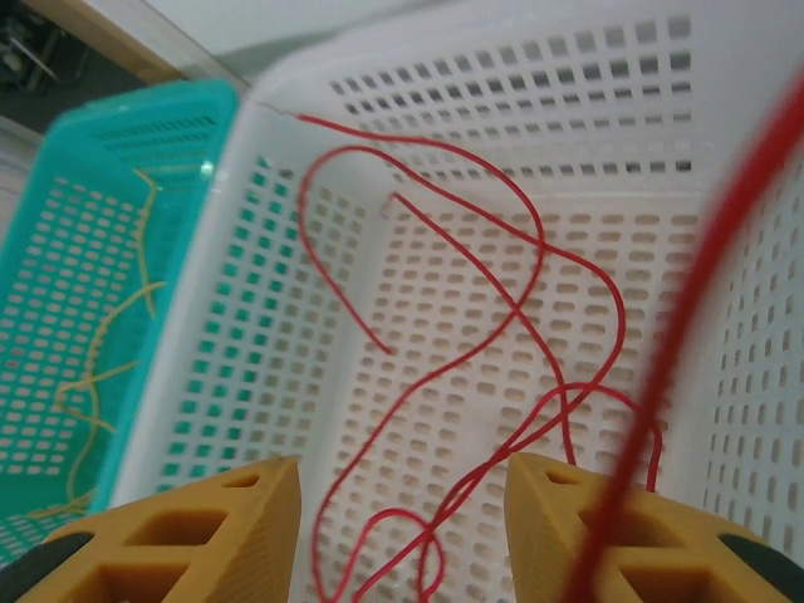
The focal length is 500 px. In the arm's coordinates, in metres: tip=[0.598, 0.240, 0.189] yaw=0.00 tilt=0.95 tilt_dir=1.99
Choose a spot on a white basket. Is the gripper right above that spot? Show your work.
White basket: at (618, 107)
Going straight down, the gripper lands at: (580, 484)
Gap right in the picture ≈ 0.046 m
Gap up in the picture ≈ 0.147 m
Picture right, in the arm's axes = (cos(yaw), sin(yaw)) = (cos(0.00), sin(0.00)) = (1.000, 0.000)
Picture up, in the arm's axes = (-sin(yaw), cos(yaw)) = (0.000, 1.000)
Move = gap right × picture right + gap up × picture up = 0.046 × (1.000, 0.000) + 0.147 × (0.000, 1.000) = (0.046, 0.147) m
Goal = tip + move = (0.598, 0.240) + (0.046, 0.147) = (0.644, 0.387) m
Distance to move = √(0.046² + 0.147²) = 0.154 m
Lined up (within 0.02 m)? 0.154 ≥ 0.02, so no
